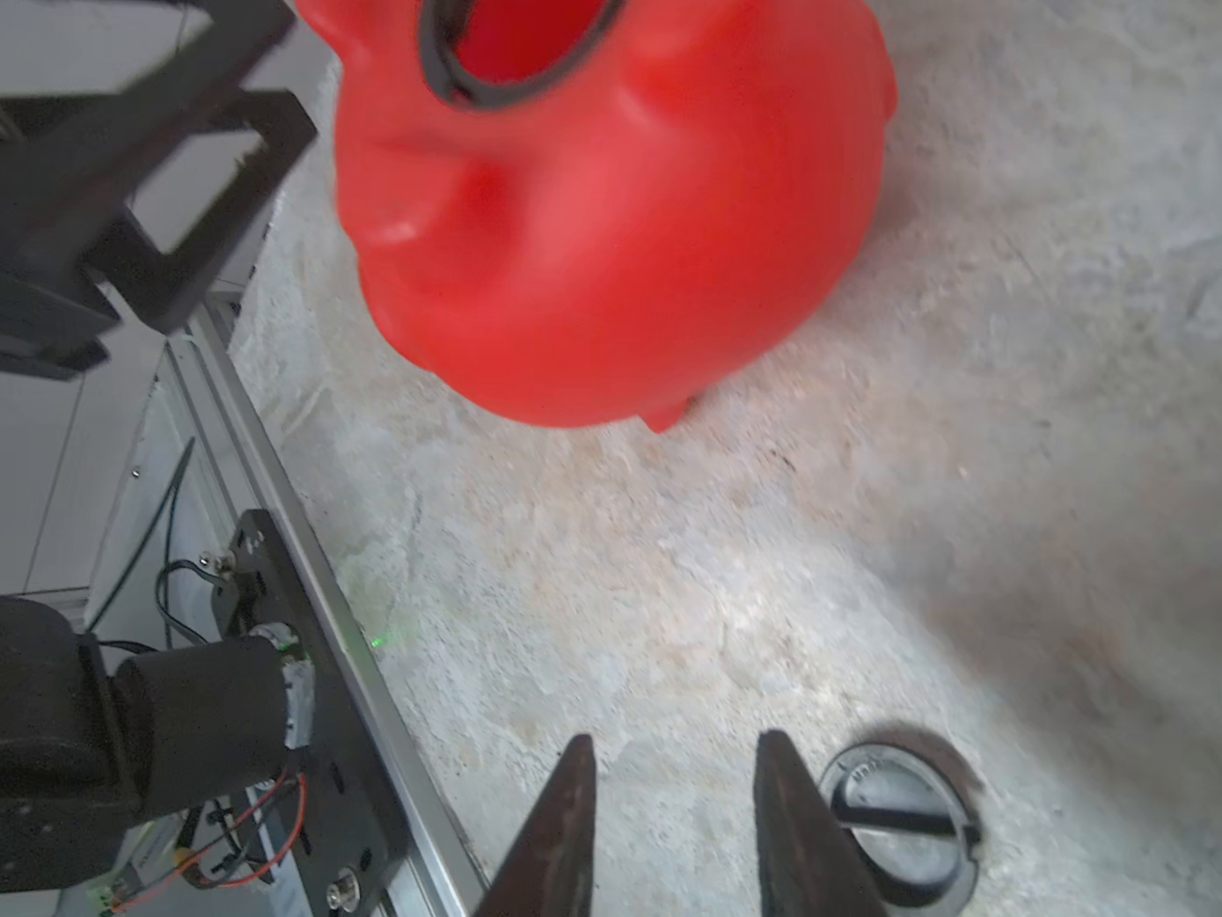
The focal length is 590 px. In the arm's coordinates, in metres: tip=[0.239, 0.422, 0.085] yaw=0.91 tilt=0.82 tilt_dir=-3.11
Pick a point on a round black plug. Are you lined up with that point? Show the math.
Round black plug: pixel (905, 821)
Going straight down, the gripper lands at: (834, 666)
Offset right in the image ≈ 0.016 m
Offset up in the image ≈ -0.031 m
Image right, in the arm's axes = (cos(yaw), sin(yaw)) = (cos(0.91), sin(0.91)) = (0.614, 0.790)
Image up, in the arm's axes = (-sin(yaw), cos(yaw)) = (-0.790, 0.614)
Move = offset right × image right + offset up × image up = 0.016 × (0.614, 0.790) + (-0.031) × (-0.790, 0.614) = (0.034, -0.006) m
Goal = tip + move = (0.239, 0.422) + (0.034, -0.006) = (0.273, 0.416) m
Distance to move = √(0.034² + (-0.006)²) = 0.035 m
Lined up (within 0.02 m)? 0.035 ≥ 0.02, so no
